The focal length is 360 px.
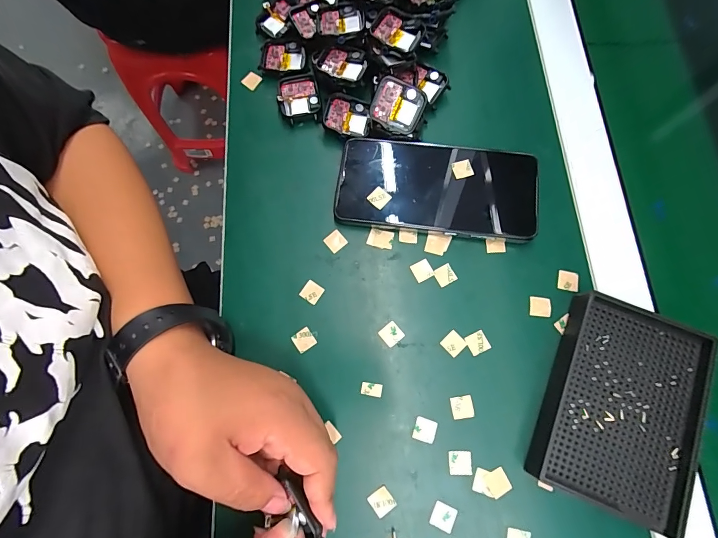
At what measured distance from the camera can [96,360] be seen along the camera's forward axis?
22.6 cm

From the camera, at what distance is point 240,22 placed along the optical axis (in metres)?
0.364

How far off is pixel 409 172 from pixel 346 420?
20.4 centimetres

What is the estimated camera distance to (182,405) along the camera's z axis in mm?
198

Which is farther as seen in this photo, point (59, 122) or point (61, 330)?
point (59, 122)

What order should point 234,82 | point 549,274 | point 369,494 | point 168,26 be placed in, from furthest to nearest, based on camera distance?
point 168,26, point 234,82, point 549,274, point 369,494

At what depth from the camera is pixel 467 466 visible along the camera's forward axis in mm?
257

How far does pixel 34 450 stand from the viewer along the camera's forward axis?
0.181 m

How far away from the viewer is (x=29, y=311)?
178 millimetres

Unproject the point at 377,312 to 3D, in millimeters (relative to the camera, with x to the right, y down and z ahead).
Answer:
(15, 35, 287)

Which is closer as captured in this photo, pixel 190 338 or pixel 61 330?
pixel 61 330

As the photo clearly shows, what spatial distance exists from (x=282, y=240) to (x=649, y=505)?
1.048ft

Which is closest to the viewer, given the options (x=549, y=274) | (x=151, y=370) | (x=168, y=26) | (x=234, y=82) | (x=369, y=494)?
(x=151, y=370)

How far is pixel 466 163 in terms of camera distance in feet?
0.993

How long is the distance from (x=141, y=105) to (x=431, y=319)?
36.93 inches

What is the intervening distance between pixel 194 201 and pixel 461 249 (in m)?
1.003

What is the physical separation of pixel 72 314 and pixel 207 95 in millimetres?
1157

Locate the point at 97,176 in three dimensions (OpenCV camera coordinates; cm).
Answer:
(-19.7, -7.0, 27.4)

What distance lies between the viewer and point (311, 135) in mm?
337

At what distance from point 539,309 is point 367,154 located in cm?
19.0

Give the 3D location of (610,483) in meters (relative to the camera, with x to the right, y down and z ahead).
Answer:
(0.167, 0.143, 0.241)

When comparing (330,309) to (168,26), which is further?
(168,26)

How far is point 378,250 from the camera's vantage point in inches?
11.83
